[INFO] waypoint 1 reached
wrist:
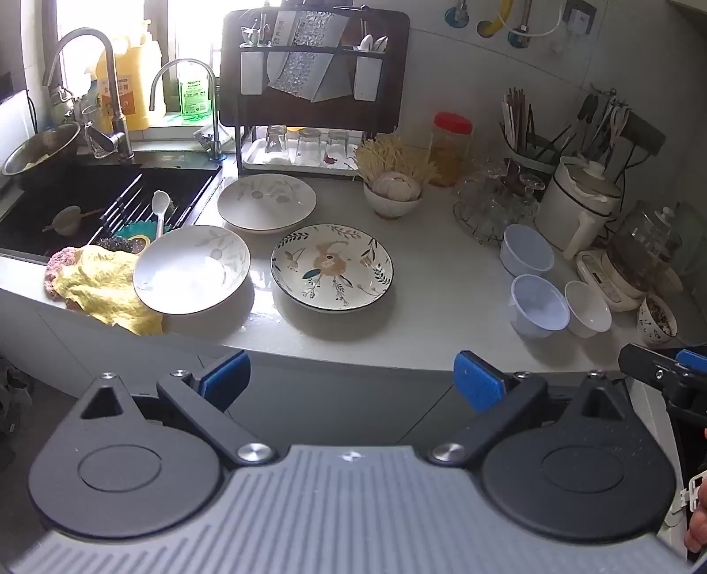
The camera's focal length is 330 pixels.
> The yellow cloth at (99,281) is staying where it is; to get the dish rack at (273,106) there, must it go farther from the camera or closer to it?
Closer.
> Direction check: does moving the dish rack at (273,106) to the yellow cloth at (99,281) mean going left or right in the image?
Left.
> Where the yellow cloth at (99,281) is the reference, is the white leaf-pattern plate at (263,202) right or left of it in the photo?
Right.
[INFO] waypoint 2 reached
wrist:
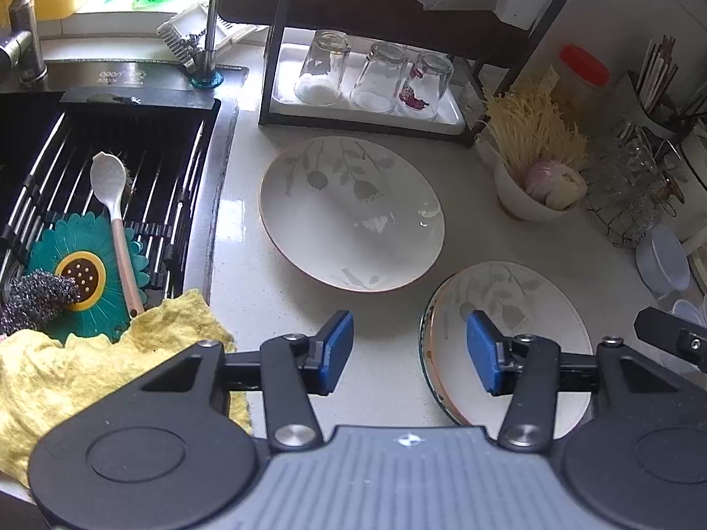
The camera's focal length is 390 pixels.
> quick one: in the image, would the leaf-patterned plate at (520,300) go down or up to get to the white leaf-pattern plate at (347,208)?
Up.
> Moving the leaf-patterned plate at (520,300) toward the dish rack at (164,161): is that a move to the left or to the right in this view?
Left.
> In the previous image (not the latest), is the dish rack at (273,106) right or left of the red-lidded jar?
Left.
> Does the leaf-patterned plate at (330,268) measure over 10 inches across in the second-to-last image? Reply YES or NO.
NO.
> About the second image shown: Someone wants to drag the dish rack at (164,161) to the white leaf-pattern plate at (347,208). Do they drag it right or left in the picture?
Right.
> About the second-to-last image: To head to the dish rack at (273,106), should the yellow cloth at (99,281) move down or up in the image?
Up.
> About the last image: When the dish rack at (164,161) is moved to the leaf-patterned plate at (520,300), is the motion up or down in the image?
Down.
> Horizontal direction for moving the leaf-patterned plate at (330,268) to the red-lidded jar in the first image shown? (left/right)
Right.
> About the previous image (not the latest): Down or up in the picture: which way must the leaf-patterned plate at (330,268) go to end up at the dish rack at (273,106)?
Up.
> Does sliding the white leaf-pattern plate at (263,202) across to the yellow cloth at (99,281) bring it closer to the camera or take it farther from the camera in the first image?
Closer.
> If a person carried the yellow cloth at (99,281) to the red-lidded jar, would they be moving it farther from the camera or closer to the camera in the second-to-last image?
Farther.
